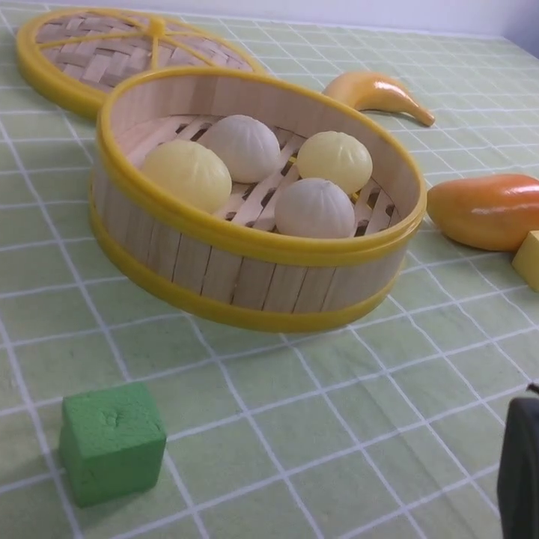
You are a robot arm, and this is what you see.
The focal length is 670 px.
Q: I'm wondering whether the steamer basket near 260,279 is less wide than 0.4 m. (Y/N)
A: Y.
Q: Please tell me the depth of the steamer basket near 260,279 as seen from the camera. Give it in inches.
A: 14.8 in.
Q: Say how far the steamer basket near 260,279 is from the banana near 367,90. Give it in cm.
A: 35.9 cm.
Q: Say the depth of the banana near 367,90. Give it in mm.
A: 672 mm.
